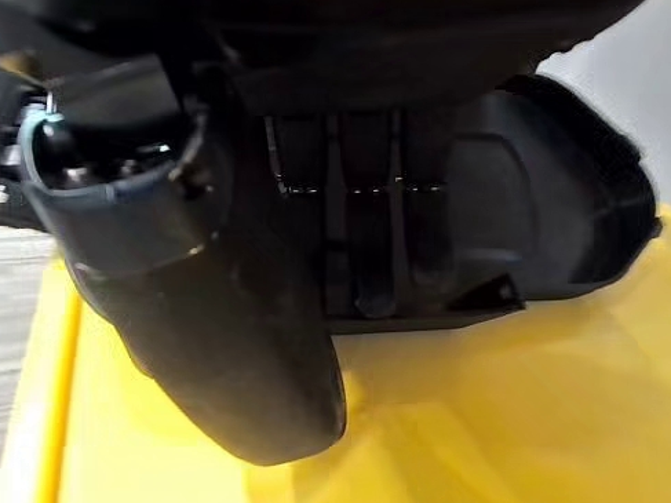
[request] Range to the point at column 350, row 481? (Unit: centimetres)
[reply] approx. 14.2 cm
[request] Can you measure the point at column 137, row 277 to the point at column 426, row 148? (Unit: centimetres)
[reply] approx. 8.9 cm
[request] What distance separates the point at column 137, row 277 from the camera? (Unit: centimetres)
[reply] approx. 5.2 cm
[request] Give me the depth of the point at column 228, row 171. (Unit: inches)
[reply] approx. 2.1 in
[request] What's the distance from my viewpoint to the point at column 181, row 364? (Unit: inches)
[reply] approx. 2.5 in
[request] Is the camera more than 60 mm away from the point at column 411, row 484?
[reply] yes
